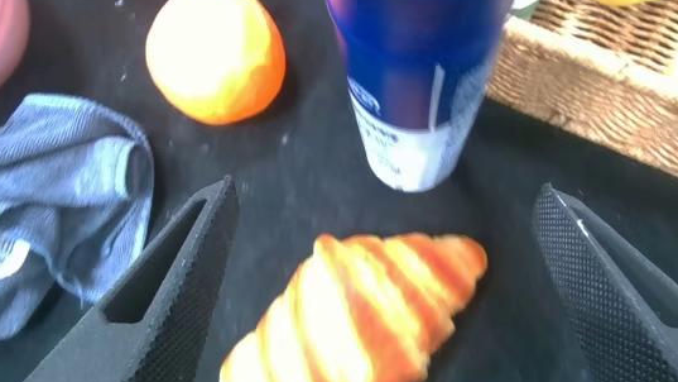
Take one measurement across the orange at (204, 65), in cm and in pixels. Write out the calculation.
True size ≈ 7.1 cm
Endpoints: (169, 101), (263, 7)
Size in pixels = √((263 − 169)² + (101 − 7)²) = 133 px
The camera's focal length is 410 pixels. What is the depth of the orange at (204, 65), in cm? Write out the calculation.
Distance = focal length × true size ÷ size in pixels = 410 × 7.1 ÷ 133 = 21.9 cm
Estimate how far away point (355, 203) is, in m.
0.238
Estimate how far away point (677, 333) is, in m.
0.075
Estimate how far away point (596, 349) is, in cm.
9.2
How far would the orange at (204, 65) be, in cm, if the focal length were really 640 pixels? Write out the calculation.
Distance = focal length × true size ÷ size in pixels = 640 × 7.1 ÷ 133 = 34.2 cm
